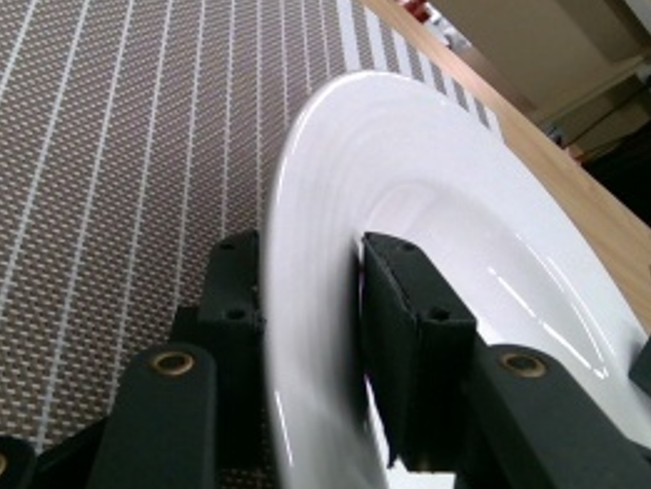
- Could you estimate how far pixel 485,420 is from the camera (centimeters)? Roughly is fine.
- 7 cm
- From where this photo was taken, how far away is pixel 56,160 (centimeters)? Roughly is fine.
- 12 cm
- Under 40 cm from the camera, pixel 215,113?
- yes
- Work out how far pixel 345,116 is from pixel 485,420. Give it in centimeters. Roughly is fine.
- 7 cm
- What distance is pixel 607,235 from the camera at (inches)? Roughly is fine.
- 17 in
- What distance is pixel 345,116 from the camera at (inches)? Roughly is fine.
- 5 in
